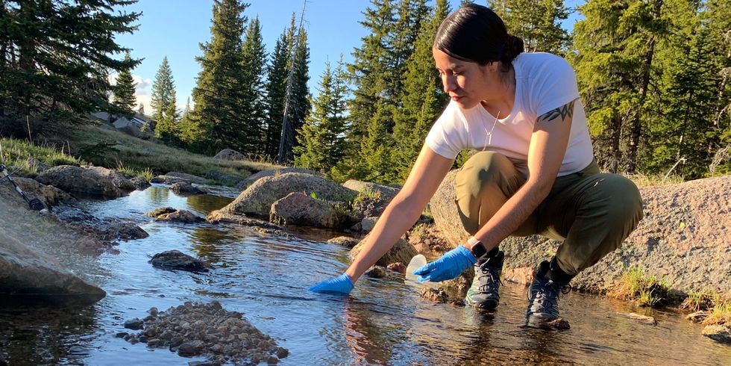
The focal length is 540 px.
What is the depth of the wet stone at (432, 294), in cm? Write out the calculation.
Edge pixels: (420, 293), (448, 297)
True span ≈ 19.1 cm
Span in pixels = √((448 − 420)² + (297 − 293)²) = 28 px
Distance = focal length × true span ÷ span in pixels = 540 × 19.1 ÷ 28 = 368.4 cm
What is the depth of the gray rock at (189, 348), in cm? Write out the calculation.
Edge pixels: (177, 349), (203, 347)
True span ≈ 9.4 cm
Span in pixels = √((203 − 177)² + (349 − 347)²) = 26 px
Distance = focal length × true span ÷ span in pixels = 540 × 9.4 ÷ 26 = 195.2 cm
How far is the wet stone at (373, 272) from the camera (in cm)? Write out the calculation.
Edge pixels: (365, 272), (386, 274)
True span ≈ 17.7 cm
Span in pixels = √((386 − 365)² + (274 − 272)²) = 21 px
Distance = focal length × true span ÷ span in pixels = 540 × 17.7 ÷ 21 = 455.1 cm
